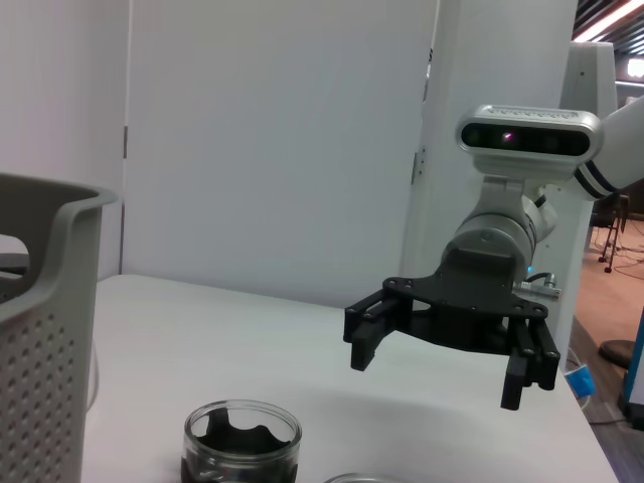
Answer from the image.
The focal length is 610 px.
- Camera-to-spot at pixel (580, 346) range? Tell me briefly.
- Looks like 3019 mm.
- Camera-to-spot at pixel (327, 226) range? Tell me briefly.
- Looks like 833 mm.
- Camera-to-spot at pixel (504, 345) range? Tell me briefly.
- Looks like 362 mm.
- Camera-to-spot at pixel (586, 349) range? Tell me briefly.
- Looks like 2996 mm.
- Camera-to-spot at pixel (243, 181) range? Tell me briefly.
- Looks like 832 mm.
